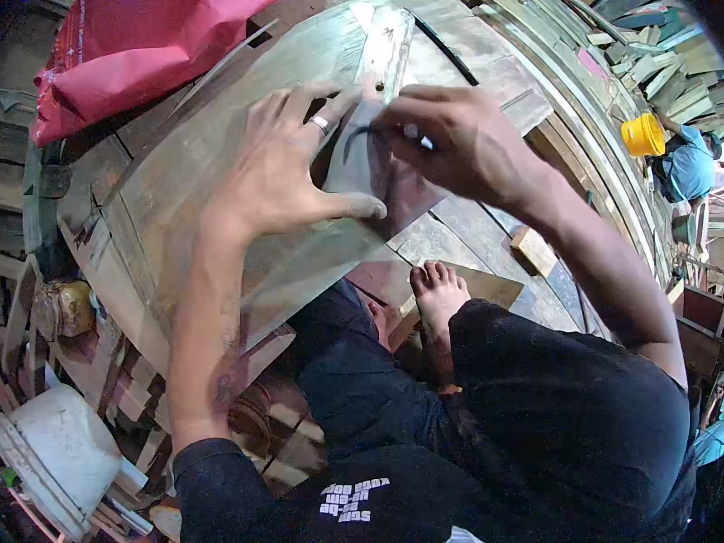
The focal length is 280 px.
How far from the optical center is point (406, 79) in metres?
0.241

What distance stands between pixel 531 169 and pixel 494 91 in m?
0.164

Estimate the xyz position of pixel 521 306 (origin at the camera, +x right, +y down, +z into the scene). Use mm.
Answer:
(329, 70, 502)

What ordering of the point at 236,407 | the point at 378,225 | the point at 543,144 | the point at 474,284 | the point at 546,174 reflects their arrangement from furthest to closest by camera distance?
the point at 543,144 > the point at 236,407 > the point at 474,284 > the point at 378,225 > the point at 546,174

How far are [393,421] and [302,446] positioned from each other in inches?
37.30

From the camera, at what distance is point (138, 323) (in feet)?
0.917

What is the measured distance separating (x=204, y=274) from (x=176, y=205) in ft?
0.377

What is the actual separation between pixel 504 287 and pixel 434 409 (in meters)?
0.342

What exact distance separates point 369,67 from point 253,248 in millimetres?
216

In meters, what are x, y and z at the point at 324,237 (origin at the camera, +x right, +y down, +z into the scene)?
(-0.036, -0.033, 0.269)

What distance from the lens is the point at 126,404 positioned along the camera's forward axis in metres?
0.396

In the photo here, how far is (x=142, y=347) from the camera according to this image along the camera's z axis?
0.926 ft

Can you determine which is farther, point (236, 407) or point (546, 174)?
point (236, 407)

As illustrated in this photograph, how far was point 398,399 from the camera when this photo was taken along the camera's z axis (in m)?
0.385

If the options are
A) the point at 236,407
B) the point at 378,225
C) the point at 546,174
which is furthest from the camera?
the point at 236,407

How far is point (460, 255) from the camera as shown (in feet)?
3.290

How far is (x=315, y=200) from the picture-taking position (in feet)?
0.707

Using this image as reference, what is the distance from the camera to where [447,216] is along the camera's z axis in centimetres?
98.1

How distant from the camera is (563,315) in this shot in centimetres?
107.6

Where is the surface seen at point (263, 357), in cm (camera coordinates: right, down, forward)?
(-11.5, 10.1, 30.3)

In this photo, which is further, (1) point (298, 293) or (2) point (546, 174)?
(1) point (298, 293)

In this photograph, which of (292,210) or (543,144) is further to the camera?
(543,144)

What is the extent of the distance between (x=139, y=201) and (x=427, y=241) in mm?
889
